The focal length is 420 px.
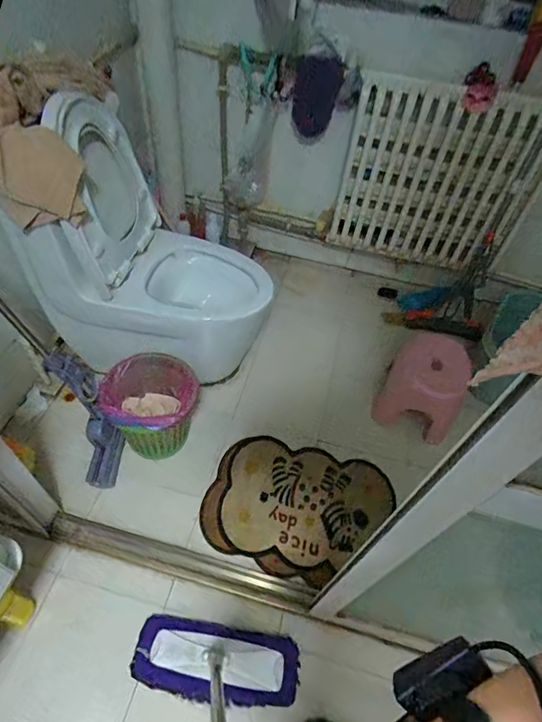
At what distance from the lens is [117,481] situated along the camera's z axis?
127.0 centimetres

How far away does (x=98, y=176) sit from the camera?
112.6cm

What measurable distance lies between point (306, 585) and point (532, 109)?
1590mm

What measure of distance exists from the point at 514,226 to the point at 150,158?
1497mm

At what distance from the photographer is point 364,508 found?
52.65 inches

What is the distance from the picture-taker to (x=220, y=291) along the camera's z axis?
1505mm

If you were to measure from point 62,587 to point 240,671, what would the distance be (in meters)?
0.516

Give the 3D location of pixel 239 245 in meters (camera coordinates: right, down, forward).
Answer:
(-0.153, -0.561, 2.072)

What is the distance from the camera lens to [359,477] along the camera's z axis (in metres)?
1.397

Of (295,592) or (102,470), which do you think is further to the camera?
(102,470)

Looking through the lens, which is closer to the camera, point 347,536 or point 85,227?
point 85,227

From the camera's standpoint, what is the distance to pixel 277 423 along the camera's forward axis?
190.5 centimetres

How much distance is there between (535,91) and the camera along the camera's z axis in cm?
130.0

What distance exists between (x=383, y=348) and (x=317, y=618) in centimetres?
108.7

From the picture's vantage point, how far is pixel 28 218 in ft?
3.352

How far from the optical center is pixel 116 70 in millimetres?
1511

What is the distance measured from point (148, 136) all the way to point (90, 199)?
30.91 inches

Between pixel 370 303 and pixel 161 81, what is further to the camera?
pixel 370 303

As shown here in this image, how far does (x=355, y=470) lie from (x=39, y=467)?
1082 mm

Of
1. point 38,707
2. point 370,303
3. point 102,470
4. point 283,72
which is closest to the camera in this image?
point 38,707

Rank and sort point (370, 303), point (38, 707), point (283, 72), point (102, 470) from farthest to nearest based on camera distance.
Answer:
1. point (370, 303)
2. point (283, 72)
3. point (102, 470)
4. point (38, 707)

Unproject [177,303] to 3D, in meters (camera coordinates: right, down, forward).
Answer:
(-0.324, -0.199, 1.474)

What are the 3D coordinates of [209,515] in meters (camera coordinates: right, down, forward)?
(-0.180, 0.457, 1.240)
